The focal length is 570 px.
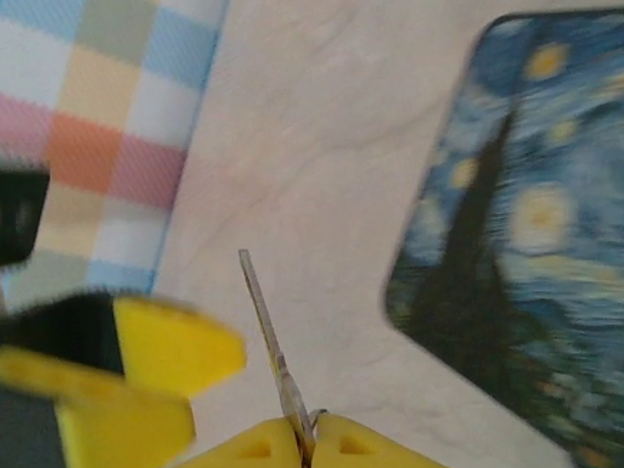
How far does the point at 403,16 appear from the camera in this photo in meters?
0.399

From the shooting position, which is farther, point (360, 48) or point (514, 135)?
point (360, 48)

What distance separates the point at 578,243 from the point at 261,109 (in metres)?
0.438

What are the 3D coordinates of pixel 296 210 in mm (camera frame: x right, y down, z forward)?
(-13, -19, 464)

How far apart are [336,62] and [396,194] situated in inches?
6.14

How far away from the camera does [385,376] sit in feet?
1.094

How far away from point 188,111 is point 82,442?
68.3 centimetres

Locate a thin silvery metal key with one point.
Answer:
(273, 349)

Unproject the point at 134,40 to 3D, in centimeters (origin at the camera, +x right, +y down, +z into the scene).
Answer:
(-23.4, -25.3, 73.3)

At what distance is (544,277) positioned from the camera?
17.6 cm

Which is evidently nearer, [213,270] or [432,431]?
[432,431]

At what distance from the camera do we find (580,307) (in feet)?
0.538

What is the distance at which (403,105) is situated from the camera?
1.235ft

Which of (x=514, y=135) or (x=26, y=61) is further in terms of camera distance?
(x=26, y=61)

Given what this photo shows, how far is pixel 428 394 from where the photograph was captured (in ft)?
0.998

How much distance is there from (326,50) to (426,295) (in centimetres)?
32.1

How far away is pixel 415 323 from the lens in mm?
218

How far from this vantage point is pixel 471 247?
0.203 meters
